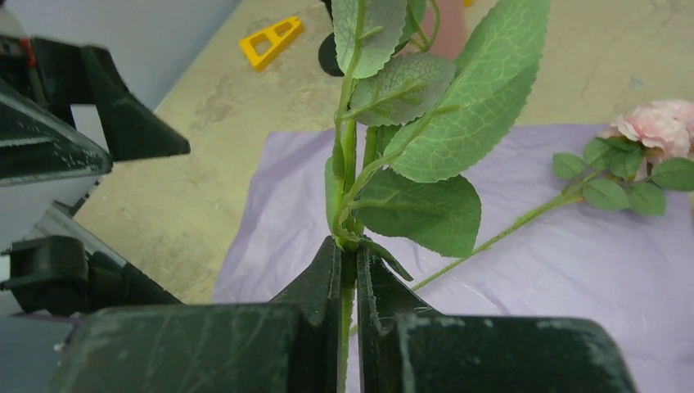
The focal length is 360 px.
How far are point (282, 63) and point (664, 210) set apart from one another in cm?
60.4

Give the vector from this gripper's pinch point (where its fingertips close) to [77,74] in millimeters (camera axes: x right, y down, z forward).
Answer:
(-222, -129, 137)

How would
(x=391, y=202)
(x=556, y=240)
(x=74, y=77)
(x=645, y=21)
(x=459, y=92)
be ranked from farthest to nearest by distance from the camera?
(x=645, y=21)
(x=556, y=240)
(x=74, y=77)
(x=391, y=202)
(x=459, y=92)

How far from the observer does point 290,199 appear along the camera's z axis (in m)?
0.513

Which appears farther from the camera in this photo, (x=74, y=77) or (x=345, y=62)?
(x=74, y=77)

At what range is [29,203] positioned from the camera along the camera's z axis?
2.121 ft

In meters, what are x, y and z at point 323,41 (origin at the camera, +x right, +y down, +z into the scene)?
(-0.053, -0.284, 0.628)

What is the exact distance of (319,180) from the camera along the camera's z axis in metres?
0.515

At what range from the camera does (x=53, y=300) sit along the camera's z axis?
427mm

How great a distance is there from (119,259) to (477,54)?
65.0 centimetres

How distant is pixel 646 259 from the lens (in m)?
0.362

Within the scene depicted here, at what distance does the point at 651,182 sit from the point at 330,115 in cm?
42.0

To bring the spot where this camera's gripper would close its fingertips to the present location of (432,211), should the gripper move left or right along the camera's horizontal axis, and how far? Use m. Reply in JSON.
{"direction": "right", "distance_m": 0.024}

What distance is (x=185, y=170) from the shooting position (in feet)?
2.022

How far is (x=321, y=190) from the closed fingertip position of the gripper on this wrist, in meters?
0.364

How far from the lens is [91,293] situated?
1.518ft

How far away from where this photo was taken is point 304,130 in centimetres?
57.4

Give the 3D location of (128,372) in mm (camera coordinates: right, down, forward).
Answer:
(-19, 15, 30)

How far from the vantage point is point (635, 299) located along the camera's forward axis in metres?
0.351

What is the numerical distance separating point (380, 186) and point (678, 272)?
407mm

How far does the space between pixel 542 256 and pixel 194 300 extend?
0.455 m

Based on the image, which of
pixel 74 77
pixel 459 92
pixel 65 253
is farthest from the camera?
pixel 65 253

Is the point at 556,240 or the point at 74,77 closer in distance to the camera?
the point at 74,77

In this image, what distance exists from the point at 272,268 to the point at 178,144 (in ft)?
0.743

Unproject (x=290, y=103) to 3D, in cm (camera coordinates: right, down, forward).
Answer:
(-10.9, -16.8, 60.9)

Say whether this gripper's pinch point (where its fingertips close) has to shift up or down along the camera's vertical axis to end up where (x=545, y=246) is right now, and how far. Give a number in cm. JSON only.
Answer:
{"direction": "down", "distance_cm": 2.4}
